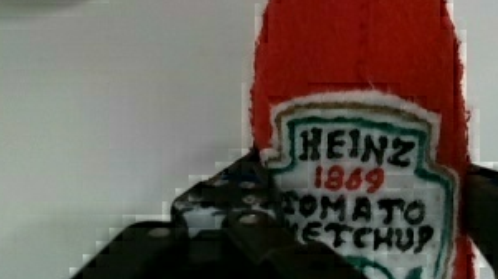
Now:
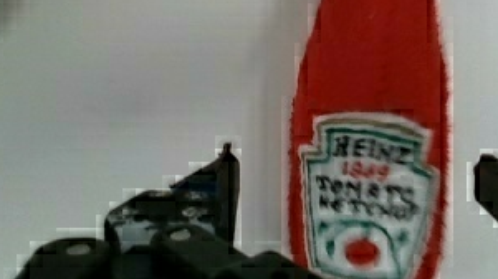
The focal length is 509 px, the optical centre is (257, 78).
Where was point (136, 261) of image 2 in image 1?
on the gripper
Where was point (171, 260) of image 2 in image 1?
on the gripper
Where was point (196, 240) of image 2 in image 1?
on the gripper
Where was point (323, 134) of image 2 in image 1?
moved
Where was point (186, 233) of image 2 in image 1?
on the gripper
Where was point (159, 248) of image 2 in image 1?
on the gripper
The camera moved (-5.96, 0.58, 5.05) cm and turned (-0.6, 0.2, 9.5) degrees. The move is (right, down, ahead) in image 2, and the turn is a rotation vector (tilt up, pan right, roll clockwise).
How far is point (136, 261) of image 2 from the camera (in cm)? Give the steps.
Match in image 1: it moves with the camera, so can't triangulate
Estimated depth ≈ 10.1 cm
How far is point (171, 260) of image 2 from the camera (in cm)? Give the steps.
Match in image 1: it moves with the camera, so can't triangulate
Estimated depth ≈ 9.6 cm
